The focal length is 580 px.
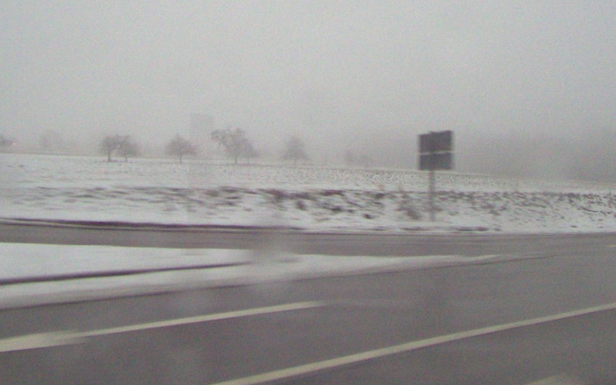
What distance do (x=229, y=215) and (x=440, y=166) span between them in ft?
25.8

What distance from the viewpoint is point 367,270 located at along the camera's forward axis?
31.3 feet

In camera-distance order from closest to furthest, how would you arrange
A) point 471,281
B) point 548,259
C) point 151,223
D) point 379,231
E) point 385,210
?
point 471,281 < point 548,259 < point 151,223 < point 379,231 < point 385,210

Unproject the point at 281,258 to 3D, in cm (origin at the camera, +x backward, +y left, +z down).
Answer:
(-977, 46, 106)

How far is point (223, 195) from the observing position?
20.3 m

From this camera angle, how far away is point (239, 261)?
9298 millimetres

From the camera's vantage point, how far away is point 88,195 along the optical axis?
19.1 m

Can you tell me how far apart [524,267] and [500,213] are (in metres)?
15.1

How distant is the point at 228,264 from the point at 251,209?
1086 cm

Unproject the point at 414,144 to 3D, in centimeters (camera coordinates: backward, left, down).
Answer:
(-2235, -400, -177)

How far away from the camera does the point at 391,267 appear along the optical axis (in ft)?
32.8

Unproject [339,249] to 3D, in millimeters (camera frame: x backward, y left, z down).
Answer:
(-11486, -594, 1074)

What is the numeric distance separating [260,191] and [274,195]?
1.72 feet

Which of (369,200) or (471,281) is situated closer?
(471,281)

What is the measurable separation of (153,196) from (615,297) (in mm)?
14759

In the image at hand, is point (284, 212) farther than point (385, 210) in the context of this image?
No

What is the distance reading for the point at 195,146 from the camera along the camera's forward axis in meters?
9.26

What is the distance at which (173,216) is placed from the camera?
16.2 m

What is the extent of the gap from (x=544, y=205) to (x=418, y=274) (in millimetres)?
19426

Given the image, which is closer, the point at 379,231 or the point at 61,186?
the point at 379,231

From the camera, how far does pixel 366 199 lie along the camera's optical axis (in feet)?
74.1

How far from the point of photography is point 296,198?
21256 millimetres

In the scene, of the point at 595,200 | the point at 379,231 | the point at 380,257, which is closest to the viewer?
the point at 380,257
